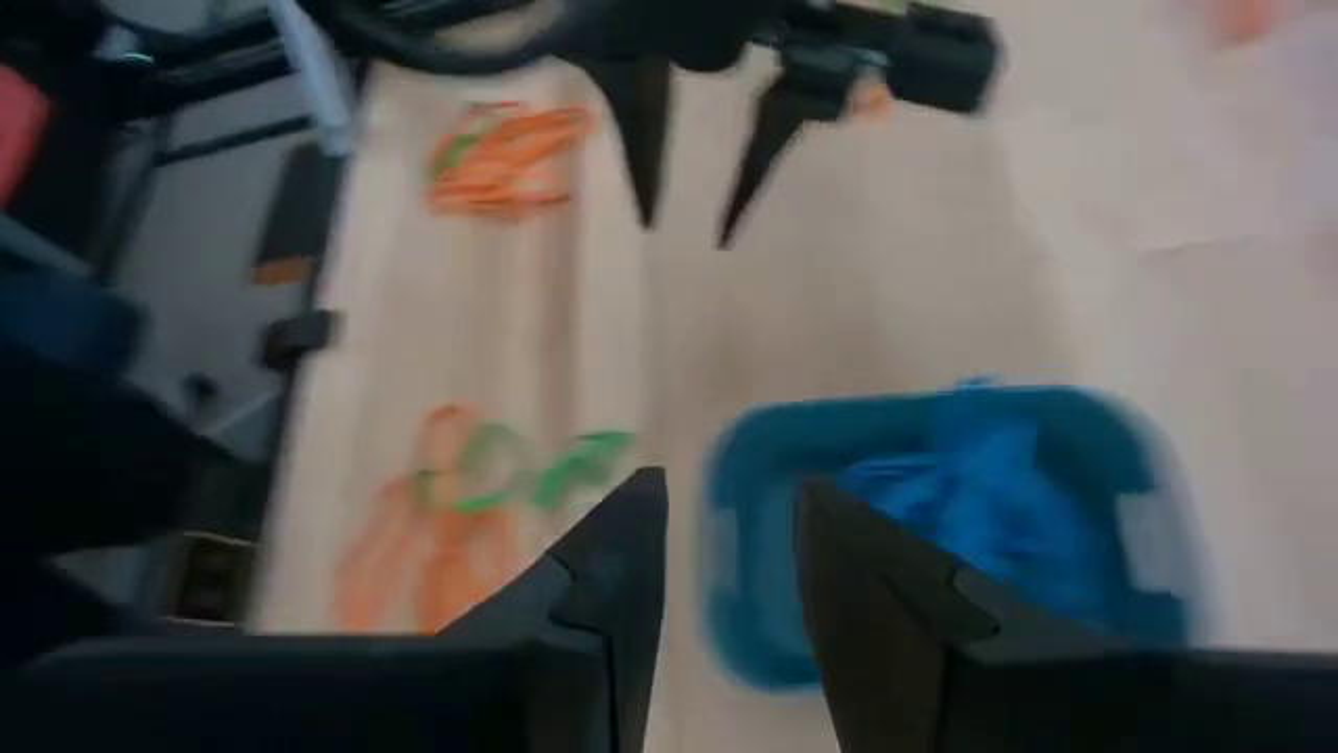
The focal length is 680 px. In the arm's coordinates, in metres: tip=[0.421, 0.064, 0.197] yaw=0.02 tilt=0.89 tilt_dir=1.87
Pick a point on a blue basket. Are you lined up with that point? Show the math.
Blue basket: at (797, 440)
Spot straight below the gripper: (848, 640)
Offset right in the image ≈ -0.009 m
Offset up in the image ≈ 0.073 m
Image right, in the arm's axes = (cos(yaw), sin(yaw)) = (cos(0.02), sin(0.02)) = (1.000, 0.020)
Image up, in the arm's axes = (-sin(yaw), cos(yaw)) = (-0.020, 1.000)
Move = offset right × image right + offset up × image up = -0.009 × (1.000, 0.020) + 0.073 × (-0.020, 1.000) = (-0.010, 0.073) m
New position = tip + move = (0.421, 0.064) + (-0.010, 0.073) = (0.411, 0.137) m
Length of the move = √((-0.010)² + 0.073²) = 0.074 m
Lined up (within 0.02 m)? 0.074 ≥ 0.02, so no
